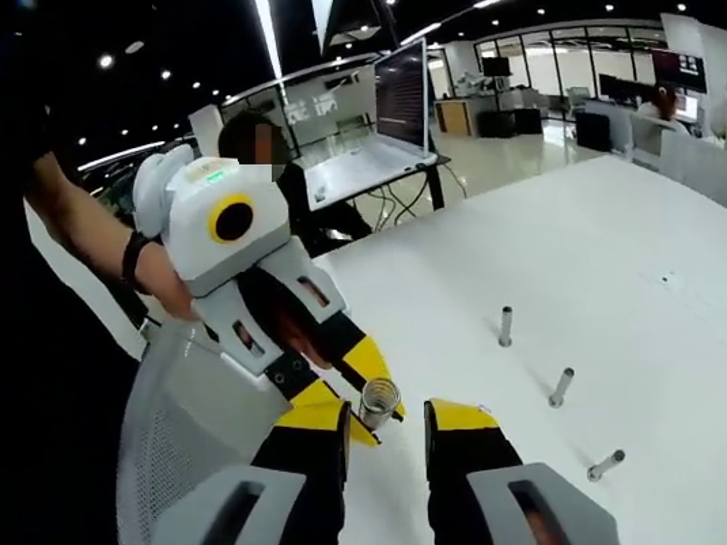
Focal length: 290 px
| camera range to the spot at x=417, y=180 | 306 cm |
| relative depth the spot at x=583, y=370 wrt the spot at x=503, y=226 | -29 cm |
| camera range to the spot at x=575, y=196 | 55 cm |
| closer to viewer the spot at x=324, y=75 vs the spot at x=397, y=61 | the spot at x=397, y=61 |
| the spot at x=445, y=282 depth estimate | 45 cm |
